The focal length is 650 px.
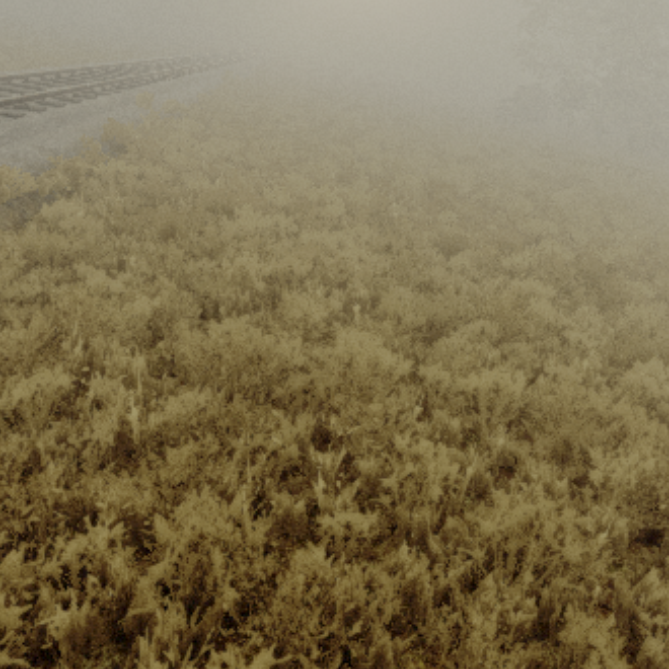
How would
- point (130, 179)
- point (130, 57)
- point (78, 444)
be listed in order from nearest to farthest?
point (78, 444), point (130, 179), point (130, 57)

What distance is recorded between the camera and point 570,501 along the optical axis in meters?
5.01

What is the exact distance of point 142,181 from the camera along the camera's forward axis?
1135 cm

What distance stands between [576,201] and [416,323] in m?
10.2

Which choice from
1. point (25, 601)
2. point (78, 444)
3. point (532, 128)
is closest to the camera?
point (25, 601)

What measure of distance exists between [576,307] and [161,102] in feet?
50.3

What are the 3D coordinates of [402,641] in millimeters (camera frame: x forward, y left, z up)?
(4037, -431, -1744)

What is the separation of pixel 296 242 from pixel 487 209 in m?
5.96

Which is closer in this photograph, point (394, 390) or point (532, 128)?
point (394, 390)

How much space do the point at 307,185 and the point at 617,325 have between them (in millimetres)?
6445

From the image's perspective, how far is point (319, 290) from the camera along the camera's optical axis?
25.3 feet

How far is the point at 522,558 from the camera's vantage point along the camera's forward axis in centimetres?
446

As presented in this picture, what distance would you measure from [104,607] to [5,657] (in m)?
0.49

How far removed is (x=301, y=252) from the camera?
8.52 meters

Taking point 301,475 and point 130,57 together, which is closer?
point 301,475

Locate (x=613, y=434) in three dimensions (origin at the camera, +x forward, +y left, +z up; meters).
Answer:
(5.66, -2.51, -0.89)

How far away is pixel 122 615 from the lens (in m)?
3.95

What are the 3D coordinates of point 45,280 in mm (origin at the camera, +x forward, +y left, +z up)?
(7354, 2951, 629)

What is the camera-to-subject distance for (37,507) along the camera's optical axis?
418 cm

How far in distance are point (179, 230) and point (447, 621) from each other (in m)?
6.31

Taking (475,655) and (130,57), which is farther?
(130,57)
